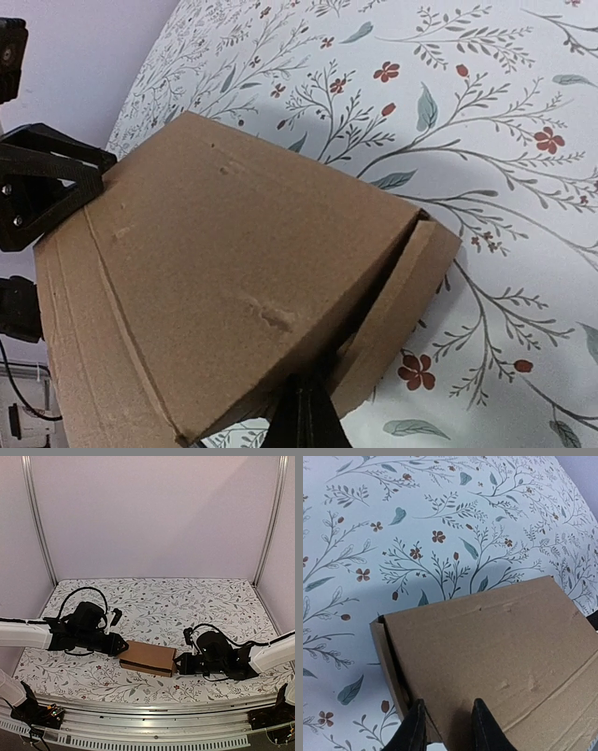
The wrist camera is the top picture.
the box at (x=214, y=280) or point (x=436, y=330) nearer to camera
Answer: The box at (x=214, y=280).
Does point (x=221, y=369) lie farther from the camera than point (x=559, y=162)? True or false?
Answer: False.
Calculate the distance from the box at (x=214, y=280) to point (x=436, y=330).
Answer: 9.7 cm.
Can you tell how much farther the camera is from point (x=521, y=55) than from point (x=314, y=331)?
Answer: 4.6 cm.
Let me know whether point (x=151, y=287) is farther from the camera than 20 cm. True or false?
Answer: False.
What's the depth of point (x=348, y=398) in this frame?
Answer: 10.8 cm.
